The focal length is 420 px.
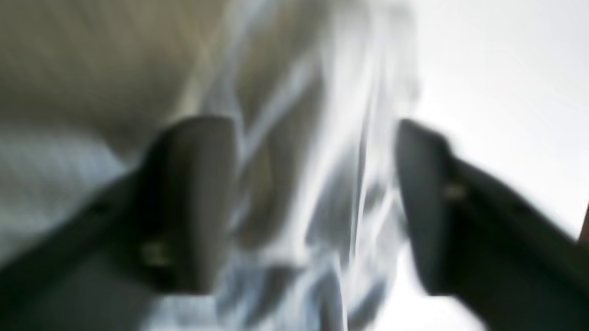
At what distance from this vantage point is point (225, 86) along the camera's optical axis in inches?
6.20

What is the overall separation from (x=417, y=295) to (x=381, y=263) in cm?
4.2

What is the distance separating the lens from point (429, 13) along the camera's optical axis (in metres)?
0.20

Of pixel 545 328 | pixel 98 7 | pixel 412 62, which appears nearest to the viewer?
pixel 545 328

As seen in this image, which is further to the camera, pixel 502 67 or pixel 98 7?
pixel 502 67

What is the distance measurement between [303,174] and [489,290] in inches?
3.77

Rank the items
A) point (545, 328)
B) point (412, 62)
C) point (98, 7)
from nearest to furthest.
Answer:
point (545, 328)
point (98, 7)
point (412, 62)

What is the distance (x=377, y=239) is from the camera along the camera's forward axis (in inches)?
8.04

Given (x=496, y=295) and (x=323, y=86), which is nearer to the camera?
(x=496, y=295)

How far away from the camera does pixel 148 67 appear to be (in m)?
0.15

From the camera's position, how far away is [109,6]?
0.15 meters

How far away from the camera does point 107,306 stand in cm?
7.5

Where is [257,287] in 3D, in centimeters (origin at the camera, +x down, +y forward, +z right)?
(5.4, 18.7, -1.6)

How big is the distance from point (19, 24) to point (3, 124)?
35 mm

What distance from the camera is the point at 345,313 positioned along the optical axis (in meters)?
0.21

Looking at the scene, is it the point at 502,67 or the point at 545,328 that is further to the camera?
the point at 502,67

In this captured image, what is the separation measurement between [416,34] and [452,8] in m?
0.02

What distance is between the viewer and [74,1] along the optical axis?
0.15 m

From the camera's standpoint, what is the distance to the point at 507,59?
0.706ft

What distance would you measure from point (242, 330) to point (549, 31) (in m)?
0.22

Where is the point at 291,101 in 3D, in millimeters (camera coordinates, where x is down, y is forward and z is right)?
(-24, 159, -1)

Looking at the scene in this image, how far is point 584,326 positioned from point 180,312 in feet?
0.56

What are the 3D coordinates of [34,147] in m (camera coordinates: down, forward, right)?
(-0.006, 0.154, -0.093)
